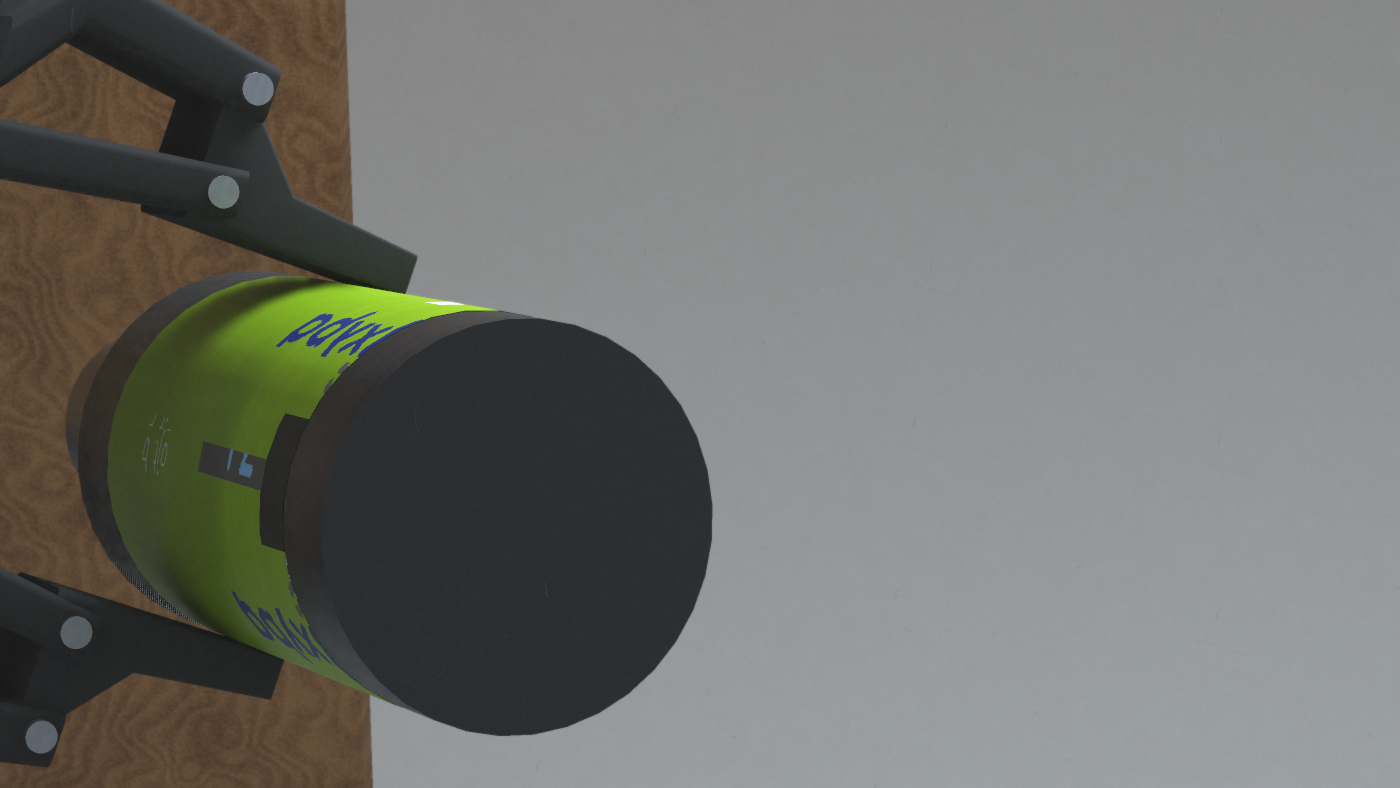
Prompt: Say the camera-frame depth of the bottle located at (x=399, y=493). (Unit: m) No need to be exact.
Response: By my estimate, the bottle located at (x=399, y=493) is 0.58 metres from the camera.

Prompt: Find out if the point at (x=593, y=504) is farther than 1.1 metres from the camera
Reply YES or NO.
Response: NO

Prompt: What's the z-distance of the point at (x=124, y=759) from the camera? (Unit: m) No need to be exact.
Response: From the lens, the point at (x=124, y=759) is about 1.89 metres away.

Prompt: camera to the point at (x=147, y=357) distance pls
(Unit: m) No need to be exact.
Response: The camera is separated from the point at (x=147, y=357) by 0.66 metres.

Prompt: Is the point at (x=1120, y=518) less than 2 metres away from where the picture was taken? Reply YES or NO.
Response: NO

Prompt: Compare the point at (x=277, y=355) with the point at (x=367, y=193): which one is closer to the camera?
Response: Of the point at (x=277, y=355) and the point at (x=367, y=193), the shallower in depth is the point at (x=277, y=355).

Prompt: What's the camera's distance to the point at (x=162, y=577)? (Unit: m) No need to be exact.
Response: The distance from the camera to the point at (x=162, y=577) is 0.66 metres.

